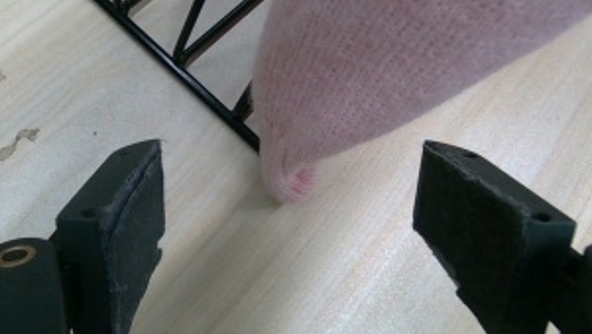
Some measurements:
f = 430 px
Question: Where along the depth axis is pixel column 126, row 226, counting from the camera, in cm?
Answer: Maybe 7.5 cm.

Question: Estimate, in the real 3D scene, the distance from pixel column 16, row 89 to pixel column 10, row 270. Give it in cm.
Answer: Close to 11.6 cm.

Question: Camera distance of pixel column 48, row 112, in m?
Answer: I'd estimate 0.148 m.

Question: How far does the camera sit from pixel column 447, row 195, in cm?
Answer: The depth is 9.5 cm.

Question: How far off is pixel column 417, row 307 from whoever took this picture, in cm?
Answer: Maybe 16.4 cm.

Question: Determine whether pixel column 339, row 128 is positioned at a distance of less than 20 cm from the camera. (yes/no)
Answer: yes

